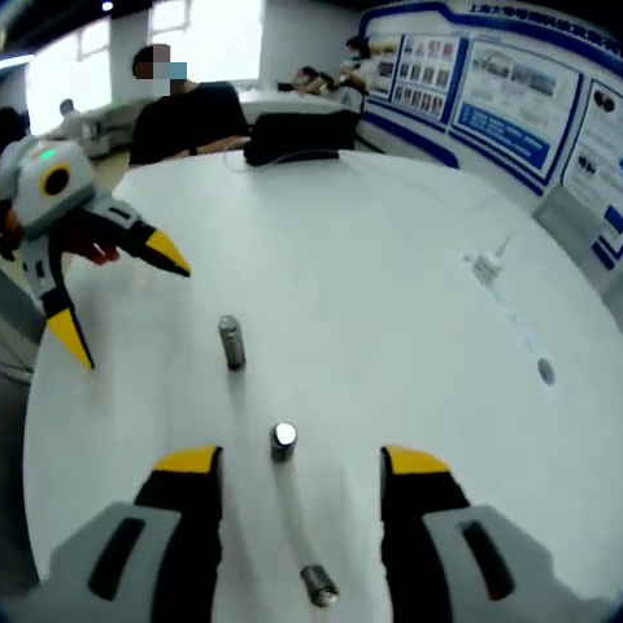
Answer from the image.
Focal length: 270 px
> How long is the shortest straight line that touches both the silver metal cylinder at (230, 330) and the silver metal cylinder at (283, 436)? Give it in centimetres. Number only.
6.7
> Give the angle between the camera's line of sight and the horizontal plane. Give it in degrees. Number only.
49
